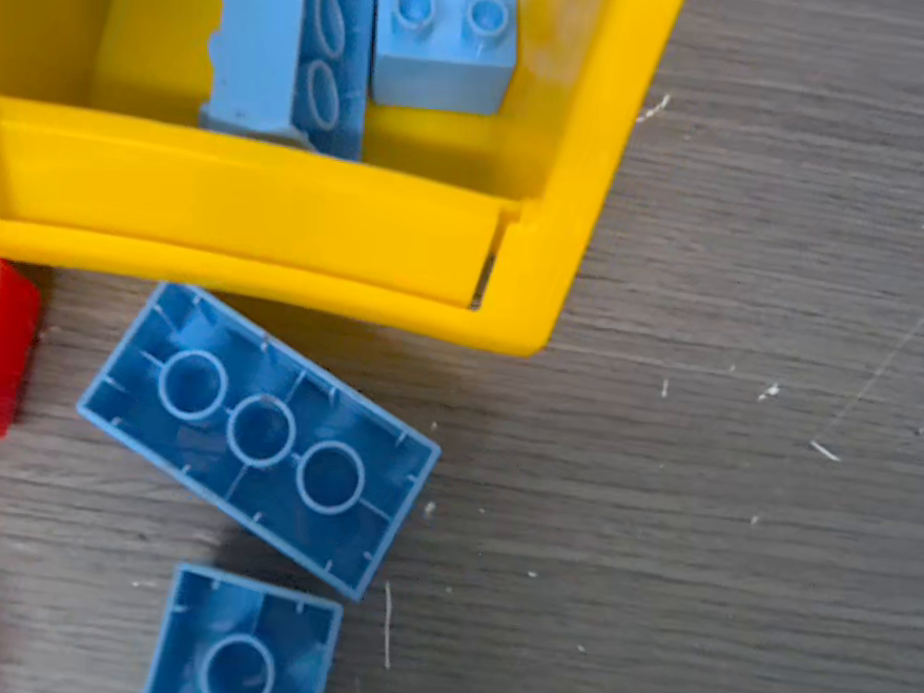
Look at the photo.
Horizontally in the camera view, the space between the light-blue plastic brick at 445,53 and the blue brick at 207,394 lies on which side of the blue brick at 207,394, right or left?
Answer:
right
To drag the light-blue plastic brick at 445,53 away from the blue brick at 207,394, should I pull it rightward in the picture?
Answer:
yes
